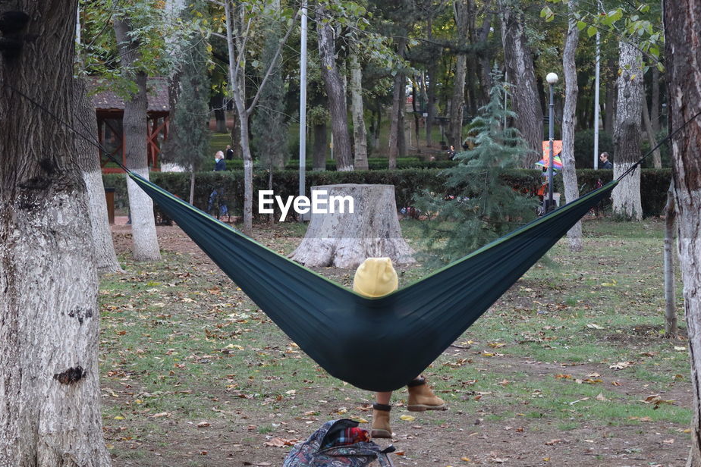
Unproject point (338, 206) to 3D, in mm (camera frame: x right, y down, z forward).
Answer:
(-164, -379, 13850)

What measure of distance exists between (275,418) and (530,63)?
766 inches

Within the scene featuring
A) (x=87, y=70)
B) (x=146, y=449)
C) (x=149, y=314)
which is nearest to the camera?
(x=146, y=449)

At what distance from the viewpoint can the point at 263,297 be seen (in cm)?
474

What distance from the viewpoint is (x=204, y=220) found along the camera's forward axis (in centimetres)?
475

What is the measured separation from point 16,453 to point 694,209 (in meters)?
3.10

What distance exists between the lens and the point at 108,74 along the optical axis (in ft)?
38.1

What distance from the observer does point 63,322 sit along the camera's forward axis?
14.3 feet

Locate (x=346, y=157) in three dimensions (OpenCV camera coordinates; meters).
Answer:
(-0.10, -1.90, 24.53)

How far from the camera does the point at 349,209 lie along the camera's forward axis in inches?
545

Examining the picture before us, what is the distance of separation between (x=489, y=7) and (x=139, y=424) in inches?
946

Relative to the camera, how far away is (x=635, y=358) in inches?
314

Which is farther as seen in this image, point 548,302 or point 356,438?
point 548,302

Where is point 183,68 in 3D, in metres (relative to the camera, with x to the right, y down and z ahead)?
(-3.88, -3.85, 22.97)

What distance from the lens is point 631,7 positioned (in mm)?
13195

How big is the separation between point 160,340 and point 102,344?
0.53m

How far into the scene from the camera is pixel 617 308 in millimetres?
10549

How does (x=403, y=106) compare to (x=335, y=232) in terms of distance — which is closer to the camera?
(x=335, y=232)

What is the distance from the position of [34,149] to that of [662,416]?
405cm

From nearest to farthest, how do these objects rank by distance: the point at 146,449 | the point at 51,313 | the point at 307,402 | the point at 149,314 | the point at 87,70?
the point at 51,313, the point at 146,449, the point at 307,402, the point at 149,314, the point at 87,70

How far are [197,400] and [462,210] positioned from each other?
505cm

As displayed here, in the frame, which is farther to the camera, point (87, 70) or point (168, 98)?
point (168, 98)

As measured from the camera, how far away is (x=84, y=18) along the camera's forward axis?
12.0 metres
